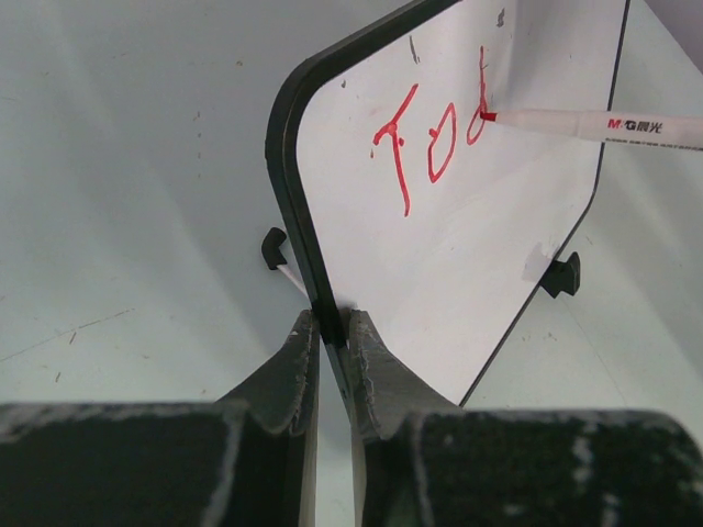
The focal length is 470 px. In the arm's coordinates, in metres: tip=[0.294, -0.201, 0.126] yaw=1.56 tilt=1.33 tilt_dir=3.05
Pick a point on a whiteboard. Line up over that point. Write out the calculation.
Whiteboard: pixel (432, 198)
Going straight down, the gripper lands at: (264, 394)
Gap right in the picture ≈ 0.032 m
Gap up in the picture ≈ 0.049 m
Picture right, in the arm's axes = (cos(yaw), sin(yaw)) = (cos(1.56), sin(1.56)) = (0.011, 1.000)
Picture up, in the arm's axes = (-sin(yaw), cos(yaw)) = (-1.000, 0.011)
Move = gap right × picture right + gap up × picture up = 0.032 × (0.011, 1.000) + 0.049 × (-1.000, 0.011) = (-0.049, 0.033) m
New position = tip + move = (0.294, -0.201) + (-0.049, 0.033) = (0.245, -0.168) m
Length of the move = √((-0.049)² + 0.033²) = 0.059 m
Already lined up (within 0.02 m)? 0.059 ≥ 0.02, so no
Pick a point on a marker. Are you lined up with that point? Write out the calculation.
Marker: pixel (701, 134)
Going straight down, the gripper lands at: (264, 394)
Gap right in the picture ≈ 0.095 m
Gap up in the picture ≈ 0.051 m
Picture right, in the arm's axes = (cos(yaw), sin(yaw)) = (cos(1.56), sin(1.56)) = (0.011, 1.000)
Picture up, in the arm's axes = (-sin(yaw), cos(yaw)) = (-1.000, 0.011)
Move = gap right × picture right + gap up × picture up = 0.095 × (0.011, 1.000) + 0.051 × (-1.000, 0.011) = (-0.050, 0.096) m
New position = tip + move = (0.294, -0.201) + (-0.050, 0.096) = (0.244, -0.105) m
Length of the move = √((-0.050)² + 0.096²) = 0.108 m
Lined up (within 0.02 m)? 0.108 ≥ 0.02, so no
